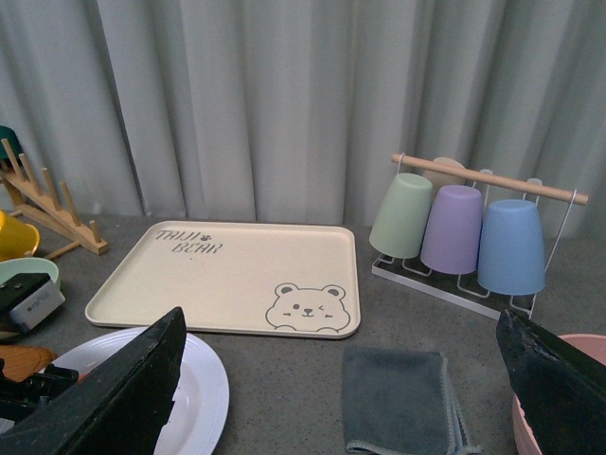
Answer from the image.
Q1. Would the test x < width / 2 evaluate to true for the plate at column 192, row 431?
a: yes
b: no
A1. a

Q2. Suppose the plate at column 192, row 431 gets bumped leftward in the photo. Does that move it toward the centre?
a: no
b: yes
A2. a

